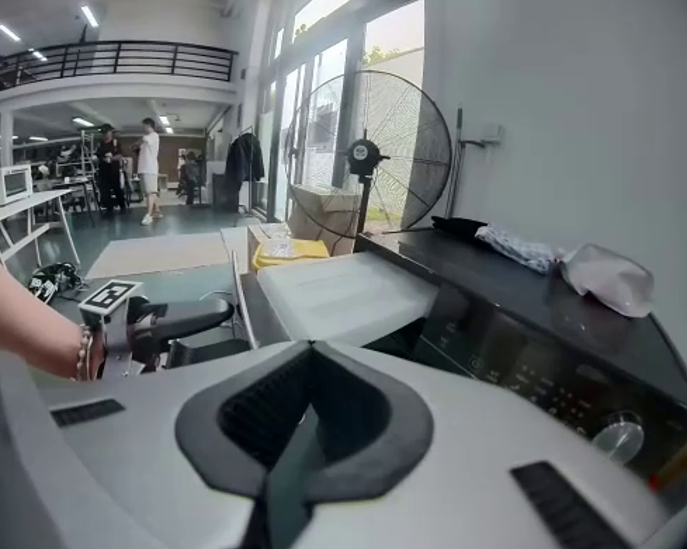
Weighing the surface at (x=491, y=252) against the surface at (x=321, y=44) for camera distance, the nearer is the surface at (x=491, y=252).
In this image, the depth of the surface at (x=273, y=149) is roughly 3.01 m.
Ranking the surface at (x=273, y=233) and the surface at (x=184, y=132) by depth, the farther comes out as the surface at (x=184, y=132).
